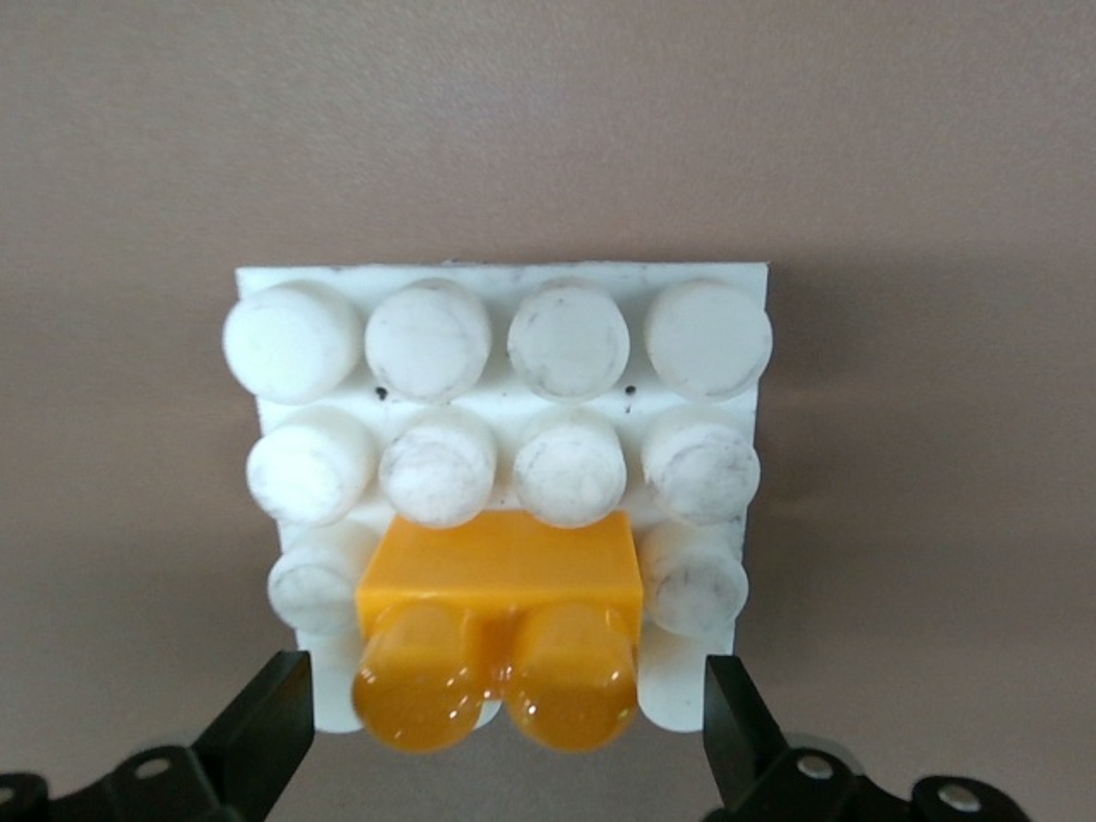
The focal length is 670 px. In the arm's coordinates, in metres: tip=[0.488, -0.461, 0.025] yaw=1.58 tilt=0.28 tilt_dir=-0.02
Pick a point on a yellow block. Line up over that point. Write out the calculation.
Yellow block: pixel (500, 637)
Spot straight below the gripper: (519, 583)
Gap right in the picture ≈ 0.000 m
Gap up in the picture ≈ 0.023 m (measured in the arm's xy plane; from this camera angle, the point appears below the landing spot)
Picture right, in the arm's axes = (cos(yaw), sin(yaw)) = (cos(1.58), sin(1.58)) = (-0.009, 1.000)
Picture up, in the arm's axes = (-sin(yaw), cos(yaw)) = (-1.000, -0.009)
Move = gap right × picture right + gap up × picture up = 0.000 × (-0.009, 1.000) + 0.023 × (-1.000, -0.009) = (-0.023, 0.000) m
Target = tip + move = (0.488, -0.461) + (-0.023, 0.000) = (0.465, -0.461) m
Distance to move = √((-0.023)² + 0.000²) = 0.023 m
Already lined up (within 0.02 m)? 0.023 ≥ 0.02, so no
